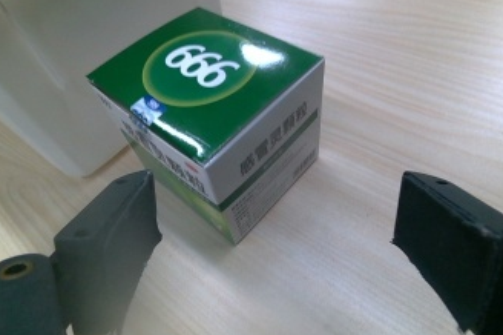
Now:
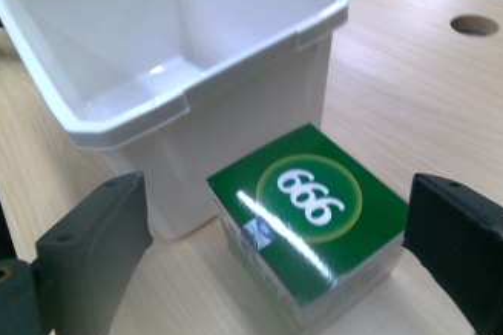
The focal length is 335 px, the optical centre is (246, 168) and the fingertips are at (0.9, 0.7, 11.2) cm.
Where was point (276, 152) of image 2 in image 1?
[162, 37]
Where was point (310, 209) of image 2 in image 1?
[203, 75]
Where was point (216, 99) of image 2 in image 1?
out of view
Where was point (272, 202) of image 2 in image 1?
[160, 79]
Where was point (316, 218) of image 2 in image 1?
[210, 82]
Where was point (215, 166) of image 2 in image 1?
[95, 63]
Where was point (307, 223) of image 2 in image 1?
[199, 88]
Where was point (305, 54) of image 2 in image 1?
out of view
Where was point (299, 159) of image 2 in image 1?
[187, 36]
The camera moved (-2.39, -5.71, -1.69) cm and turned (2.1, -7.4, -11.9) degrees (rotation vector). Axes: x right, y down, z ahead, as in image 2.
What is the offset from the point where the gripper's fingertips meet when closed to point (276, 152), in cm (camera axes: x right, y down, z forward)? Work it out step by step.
Match in image 1: (162, 37)
Lens distortion: small
With the camera's turn undone = (162, 37) rotated by (-2.1, 7.4, 11.9) degrees = (234, 44)
Disparity in y = 44 - 152 = -108 px
Pixels from centre = 44 - 168 = -124 px
Depth = (focal length * move down - pixels from centre * move ahead) / disparity = (335 * (-5.71) - (-124) * (-1.69)) / (-108) = (-1912.85 - 209.56) / (-108) = -2122.41 / (-108) = 19.7 cm
Right of the camera = (x - centre x) * depth / focal length = (276 - 246) * 19.7 / 335 = 1.8 cm
Down from the camera = (y - centre y) * depth / focal length = (152 - 168) * 19.7 / 335 = -0.9 cm
Offset = (right, down, depth) - fingertips = (1.8, -0.9, 19.7) - (0.9, 0.7, 11.2) = (0.9, -1.6, 8.5) cm
Between the fingers? no
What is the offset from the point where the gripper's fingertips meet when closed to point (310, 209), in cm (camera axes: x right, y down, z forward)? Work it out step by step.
Match in image 1: (203, 75)
Lens distortion: small
With the camera's turn undone = (203, 75) rotated by (-2.1, 7.4, 11.9) degrees = (265, 86)
Disparity in y = 86 - 209 = -123 px
Pixels from centre = 86 - 168 = -82 px
Depth = (focal length * move down - pixels from centre * move ahead) / disparity = (335 * (-5.71) - (-82) * (-1.69)) / (-123) = (-1912.85 - 138.58) / (-123) = -2051.43 / (-123) = 16.7 cm
Right of the camera = (x - centre x) * depth / focal length = (310 - 246) * 16.7 / 335 = 3.2 cm
Down from the camera = (y - centre y) * depth / focal length = (209 - 168) * 16.7 / 335 = 2.0 cm
Offset = (right, down, depth) - fingertips = (3.2, 2.0, 16.7) - (0.9, 0.7, 11.2) = (2.3, 1.3, 5.5) cm
Between the fingers? no
